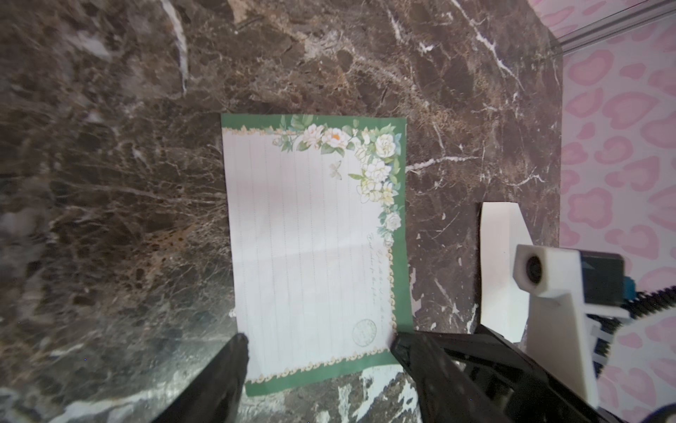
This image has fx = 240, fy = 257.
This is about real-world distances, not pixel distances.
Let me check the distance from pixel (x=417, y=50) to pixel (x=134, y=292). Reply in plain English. The direct distance between pixel (x=417, y=50) and pixel (x=134, y=292) works out to 30.3 cm.
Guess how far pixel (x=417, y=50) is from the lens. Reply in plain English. From the viewpoint of this photo, pixel (x=417, y=50) is 24.8 cm away.
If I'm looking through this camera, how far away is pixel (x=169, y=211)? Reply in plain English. Looking through the camera, pixel (x=169, y=211) is about 12.9 cm away.
